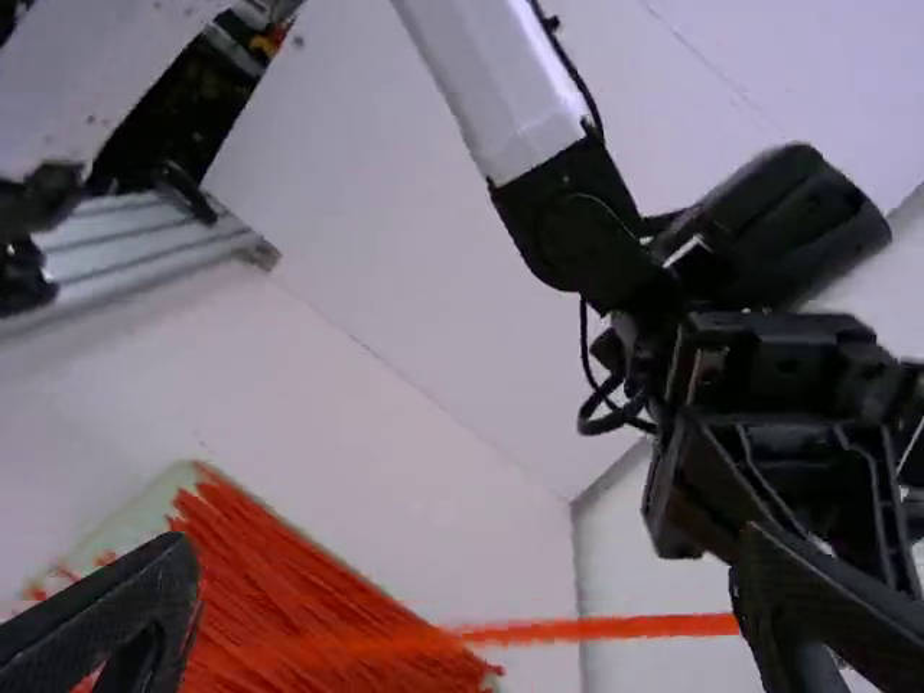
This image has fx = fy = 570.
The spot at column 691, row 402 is 0.363m above the tabletop.
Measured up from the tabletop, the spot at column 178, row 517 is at 0.000m.
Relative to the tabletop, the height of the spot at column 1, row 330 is 0.019m.
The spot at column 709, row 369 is 0.376m above the tabletop.
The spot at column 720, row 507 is 0.347m above the tabletop.
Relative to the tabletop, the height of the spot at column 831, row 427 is 0.389m.
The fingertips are 0.338m off the tabletop.
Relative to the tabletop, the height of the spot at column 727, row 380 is 0.377m.
